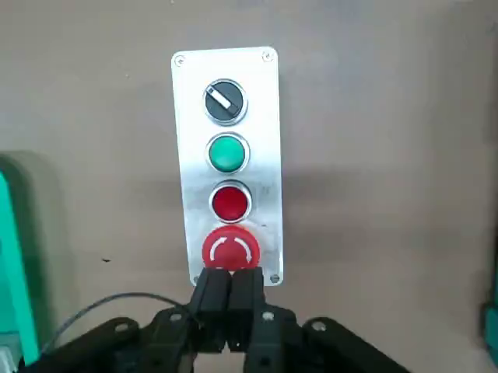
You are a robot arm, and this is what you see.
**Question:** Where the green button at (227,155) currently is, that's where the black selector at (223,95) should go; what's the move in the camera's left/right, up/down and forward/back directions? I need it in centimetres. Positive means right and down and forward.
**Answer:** (+0.2, +3.6, +1.0)

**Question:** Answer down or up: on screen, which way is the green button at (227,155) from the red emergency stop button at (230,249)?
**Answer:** up

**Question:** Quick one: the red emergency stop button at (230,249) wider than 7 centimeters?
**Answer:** no

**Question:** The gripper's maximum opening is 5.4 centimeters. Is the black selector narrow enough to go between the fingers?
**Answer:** yes

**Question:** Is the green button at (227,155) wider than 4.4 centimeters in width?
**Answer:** no

